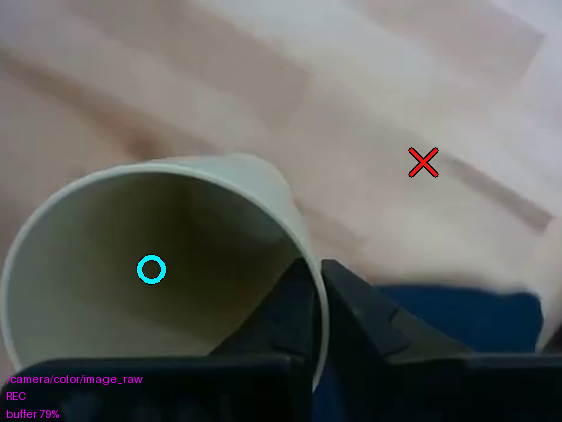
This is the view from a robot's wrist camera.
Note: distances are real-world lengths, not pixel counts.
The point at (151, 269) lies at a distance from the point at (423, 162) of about 17.6 centimetres.
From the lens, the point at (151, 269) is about 16.4 centimetres away.
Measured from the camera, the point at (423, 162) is 24.4 centimetres away.
